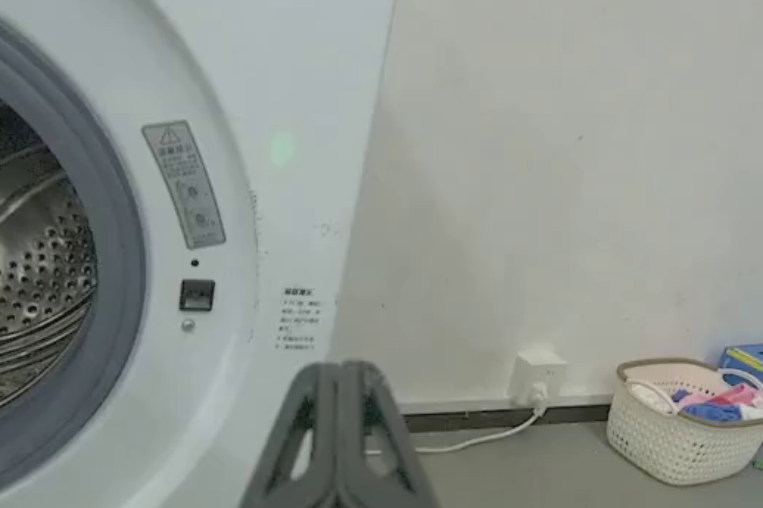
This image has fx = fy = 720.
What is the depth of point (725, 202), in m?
1.330
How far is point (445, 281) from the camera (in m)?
1.204
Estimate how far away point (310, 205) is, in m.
0.459
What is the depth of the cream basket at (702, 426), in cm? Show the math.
Physical span ≈ 27.4 cm
Edge pixels: (611, 404), (762, 442)
Apparent span = √((762 - 611)² + (442 - 404)²) = 156 px
Depth = focal length × physical span / apparent span = 720 × 27.4 / 156 = 126.5 cm
